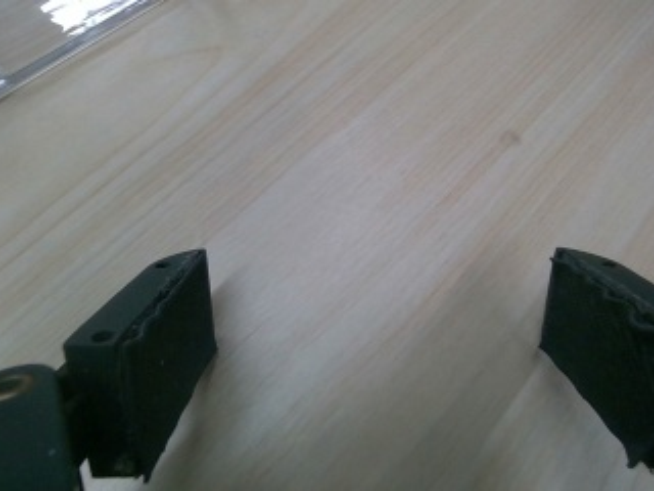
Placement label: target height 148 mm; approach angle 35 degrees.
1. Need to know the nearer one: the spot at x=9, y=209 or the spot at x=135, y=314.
The spot at x=135, y=314
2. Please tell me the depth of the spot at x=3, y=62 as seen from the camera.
13.2 centimetres
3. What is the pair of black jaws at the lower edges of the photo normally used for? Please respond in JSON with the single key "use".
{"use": "gripping and holding objects"}
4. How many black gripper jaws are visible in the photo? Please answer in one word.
Two
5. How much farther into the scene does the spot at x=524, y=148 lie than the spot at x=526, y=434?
3.3 centimetres
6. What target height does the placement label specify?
The placement label specifies a target height of 148 mm.
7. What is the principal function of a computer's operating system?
An operating system manages a computer's hardware and provides services for the programs that run on it.
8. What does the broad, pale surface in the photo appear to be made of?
The surface appears to be made of wood or a wood-effect laminate.
